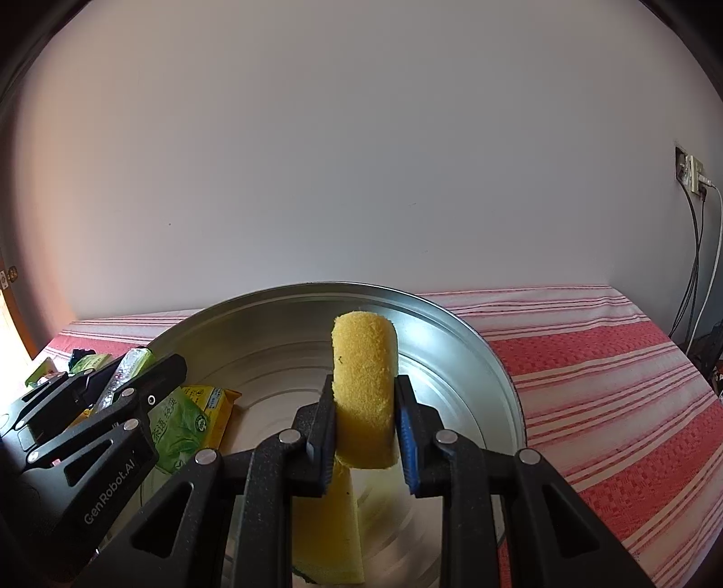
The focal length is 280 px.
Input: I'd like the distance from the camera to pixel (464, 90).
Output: Depth: 219 mm.
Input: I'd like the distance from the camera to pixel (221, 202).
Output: Depth: 309 mm.
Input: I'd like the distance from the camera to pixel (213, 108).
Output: Depth: 237 mm.
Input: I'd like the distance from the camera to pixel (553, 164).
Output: Depth: 252 mm.
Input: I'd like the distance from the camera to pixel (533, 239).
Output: Depth: 311 mm.
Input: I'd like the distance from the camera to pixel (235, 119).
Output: Depth: 248 mm.
